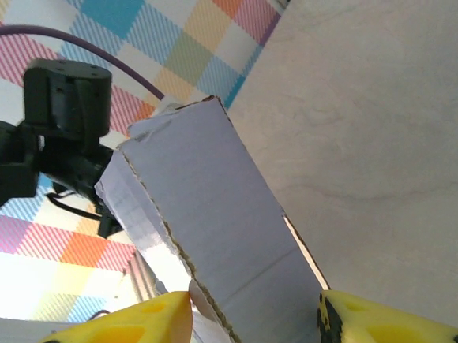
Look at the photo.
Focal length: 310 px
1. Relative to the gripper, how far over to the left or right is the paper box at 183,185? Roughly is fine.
2 centimetres left.
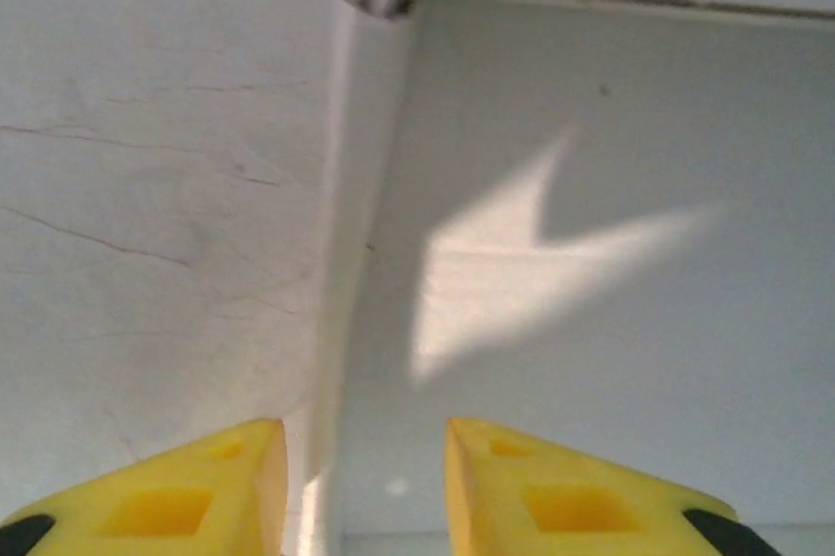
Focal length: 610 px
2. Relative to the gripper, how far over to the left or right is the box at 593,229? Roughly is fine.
6 centimetres right.
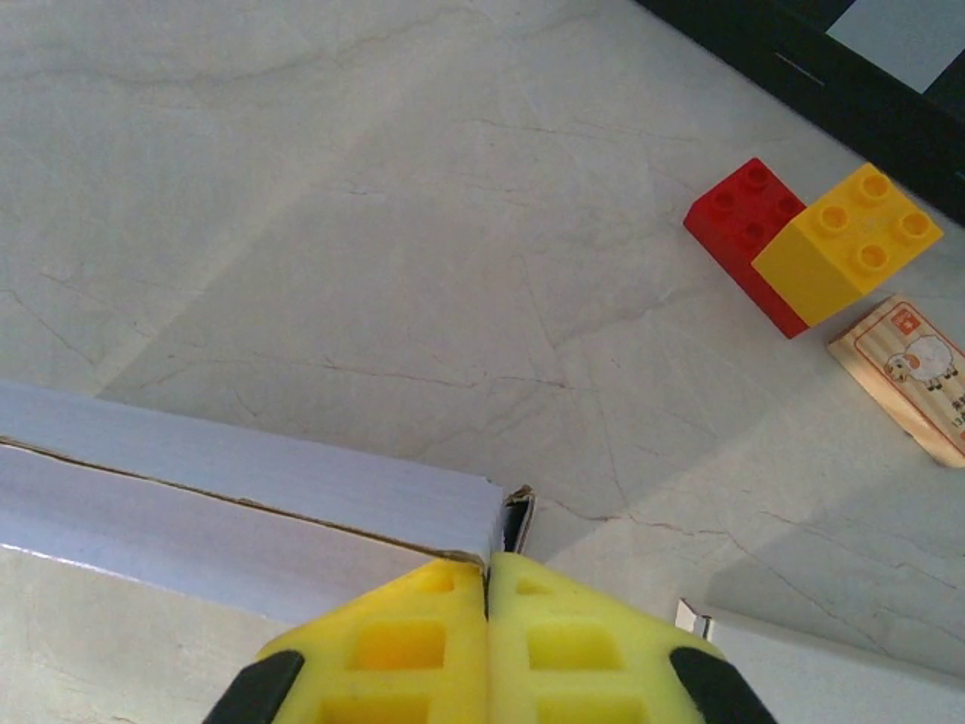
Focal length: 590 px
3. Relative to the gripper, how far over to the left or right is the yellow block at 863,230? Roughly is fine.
12 centimetres right.
